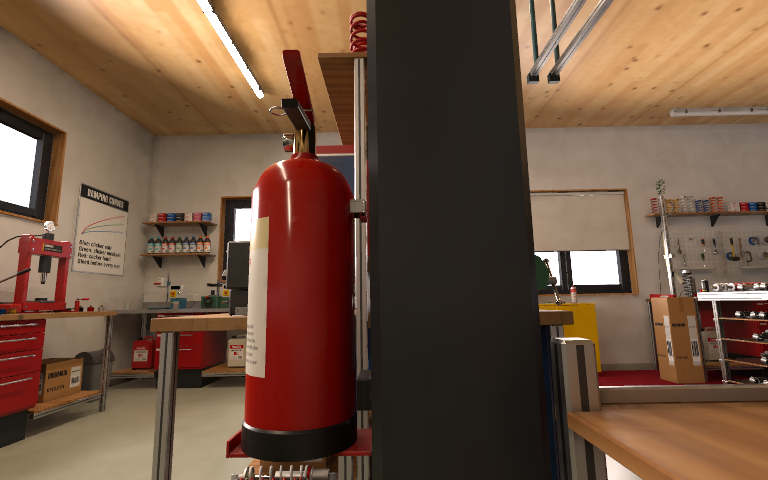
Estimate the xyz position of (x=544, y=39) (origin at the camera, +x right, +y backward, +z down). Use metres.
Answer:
(1.521, -3.790, -1.900)

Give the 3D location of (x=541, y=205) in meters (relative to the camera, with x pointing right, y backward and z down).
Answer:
(2.214, -5.621, -0.485)

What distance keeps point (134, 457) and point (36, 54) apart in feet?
12.595

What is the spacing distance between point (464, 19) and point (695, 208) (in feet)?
21.518

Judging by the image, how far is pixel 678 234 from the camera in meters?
5.468

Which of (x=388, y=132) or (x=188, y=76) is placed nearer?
(x=388, y=132)

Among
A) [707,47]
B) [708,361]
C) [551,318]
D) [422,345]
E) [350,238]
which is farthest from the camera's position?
[708,361]

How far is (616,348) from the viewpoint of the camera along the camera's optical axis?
5265 mm

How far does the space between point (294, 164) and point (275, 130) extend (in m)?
5.522

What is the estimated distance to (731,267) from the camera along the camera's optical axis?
17.690 feet

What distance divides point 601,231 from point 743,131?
2554 mm

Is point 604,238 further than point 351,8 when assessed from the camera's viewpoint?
Yes

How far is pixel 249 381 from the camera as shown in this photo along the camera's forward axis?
50.4 cm

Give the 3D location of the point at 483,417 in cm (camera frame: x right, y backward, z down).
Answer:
(11.1, -44.4, 19.7)

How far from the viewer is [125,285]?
16.634ft

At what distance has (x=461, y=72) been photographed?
1.668ft

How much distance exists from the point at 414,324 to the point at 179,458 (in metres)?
2.719

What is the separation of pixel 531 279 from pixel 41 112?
504.5cm

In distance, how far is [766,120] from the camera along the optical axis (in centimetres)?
563.3

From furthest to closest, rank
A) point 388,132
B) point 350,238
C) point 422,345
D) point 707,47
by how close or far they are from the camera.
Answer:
point 707,47 → point 350,238 → point 388,132 → point 422,345

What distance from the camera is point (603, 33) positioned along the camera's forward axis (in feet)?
12.203

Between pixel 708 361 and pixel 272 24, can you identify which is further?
pixel 708 361

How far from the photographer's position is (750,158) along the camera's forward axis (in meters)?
5.646
